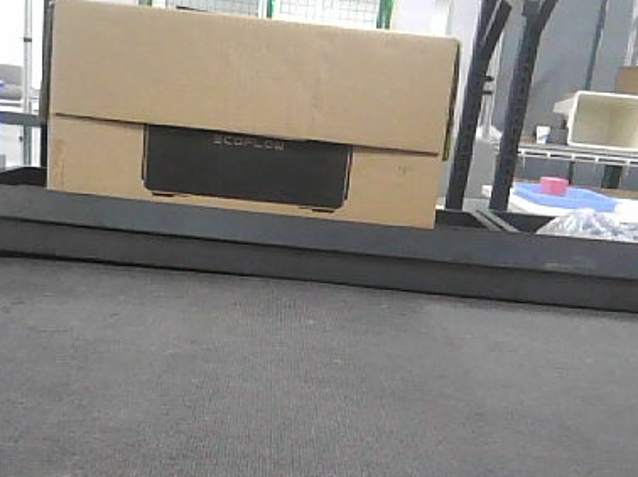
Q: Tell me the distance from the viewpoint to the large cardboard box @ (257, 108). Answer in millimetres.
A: 944 millimetres
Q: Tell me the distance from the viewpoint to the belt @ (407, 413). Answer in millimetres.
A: 623 millimetres
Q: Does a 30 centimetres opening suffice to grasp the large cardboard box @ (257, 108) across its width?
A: yes
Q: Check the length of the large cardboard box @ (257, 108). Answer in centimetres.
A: 46.8 centimetres
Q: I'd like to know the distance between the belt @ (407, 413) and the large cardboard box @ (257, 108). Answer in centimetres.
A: 46.3 centimetres
